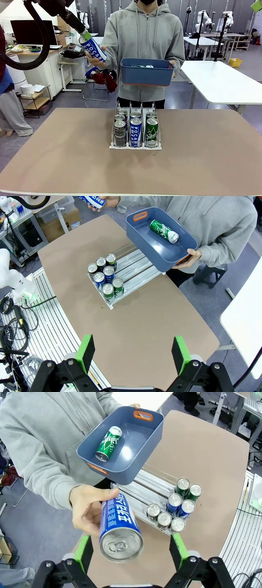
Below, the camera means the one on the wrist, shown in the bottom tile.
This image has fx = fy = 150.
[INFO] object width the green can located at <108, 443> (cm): 5
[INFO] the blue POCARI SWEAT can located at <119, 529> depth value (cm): 18
